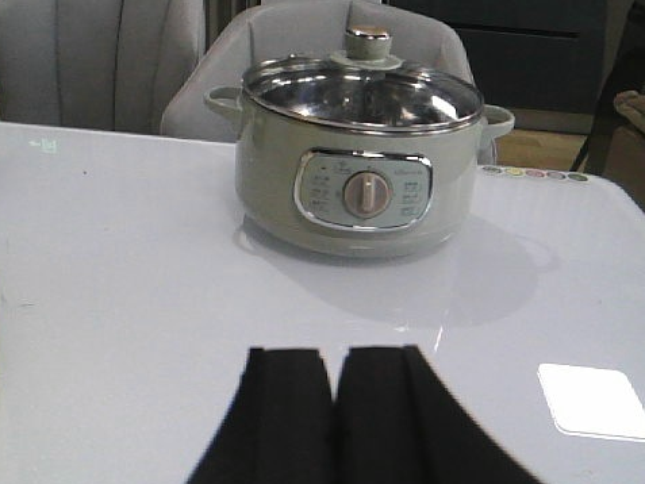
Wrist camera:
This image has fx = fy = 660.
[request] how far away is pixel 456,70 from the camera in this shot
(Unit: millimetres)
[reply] 933 mm.
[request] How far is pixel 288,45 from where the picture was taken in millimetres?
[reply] 1003 mm.
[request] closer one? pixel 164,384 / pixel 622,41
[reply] Pixel 164,384.
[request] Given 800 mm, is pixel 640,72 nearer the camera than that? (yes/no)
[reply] No.
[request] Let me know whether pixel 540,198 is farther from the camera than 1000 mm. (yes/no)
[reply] No.
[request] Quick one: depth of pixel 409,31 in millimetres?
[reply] 987 mm.
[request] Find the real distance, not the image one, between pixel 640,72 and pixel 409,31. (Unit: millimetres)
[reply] 1326 mm.
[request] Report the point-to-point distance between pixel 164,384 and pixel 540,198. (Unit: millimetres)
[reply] 527 mm.
